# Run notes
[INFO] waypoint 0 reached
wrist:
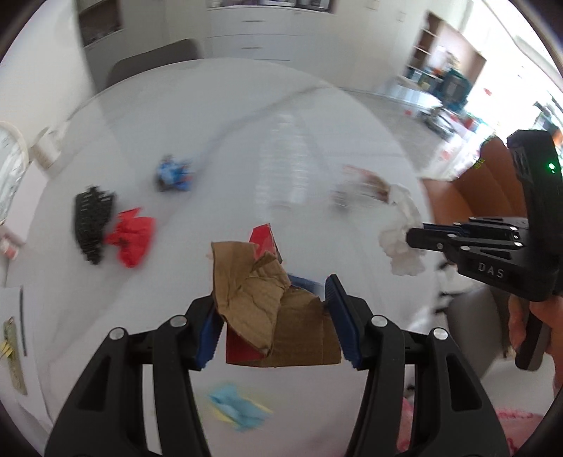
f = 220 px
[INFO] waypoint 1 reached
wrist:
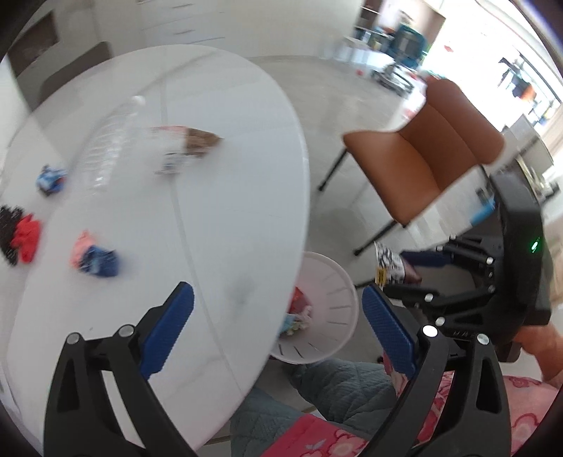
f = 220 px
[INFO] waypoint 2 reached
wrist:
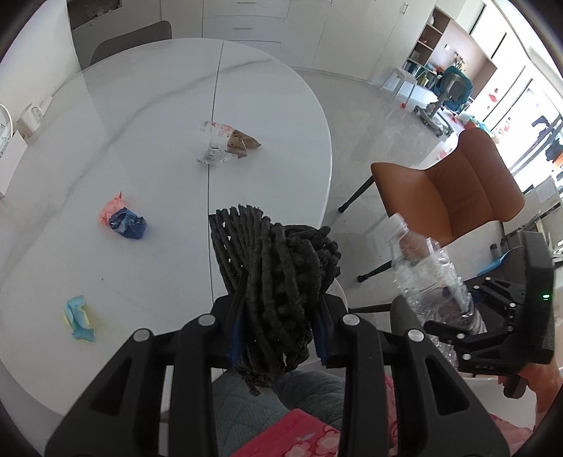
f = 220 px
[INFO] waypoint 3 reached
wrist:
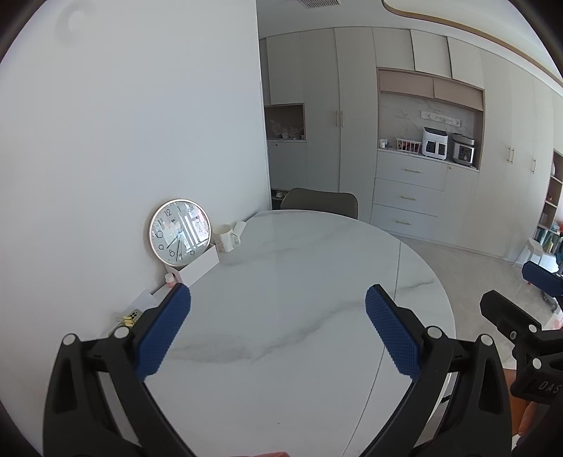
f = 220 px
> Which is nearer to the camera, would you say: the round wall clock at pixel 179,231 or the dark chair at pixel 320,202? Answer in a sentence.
The nearer one is the round wall clock.
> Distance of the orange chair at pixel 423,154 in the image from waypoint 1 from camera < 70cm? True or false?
False
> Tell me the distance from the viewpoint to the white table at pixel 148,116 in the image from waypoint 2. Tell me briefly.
Approximately 35.3cm.
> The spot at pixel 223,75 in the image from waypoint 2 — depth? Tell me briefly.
Roughly 44.8cm.
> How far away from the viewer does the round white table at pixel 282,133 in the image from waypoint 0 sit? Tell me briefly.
40.7cm or so.
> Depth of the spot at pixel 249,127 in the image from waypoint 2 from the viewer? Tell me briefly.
Estimated at 37.2cm.
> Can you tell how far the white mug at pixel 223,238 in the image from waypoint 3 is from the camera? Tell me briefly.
Roughly 86.4cm.
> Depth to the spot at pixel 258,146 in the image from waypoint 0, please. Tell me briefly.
Somewhere near 38.2cm.
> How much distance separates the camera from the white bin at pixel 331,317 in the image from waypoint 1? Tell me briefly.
53.8cm.
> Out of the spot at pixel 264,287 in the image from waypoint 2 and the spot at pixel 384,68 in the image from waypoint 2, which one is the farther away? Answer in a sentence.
The spot at pixel 384,68 in the image from waypoint 2 lies farther out.
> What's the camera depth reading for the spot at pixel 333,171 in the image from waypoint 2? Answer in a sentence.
Its depth is about 136.6cm.
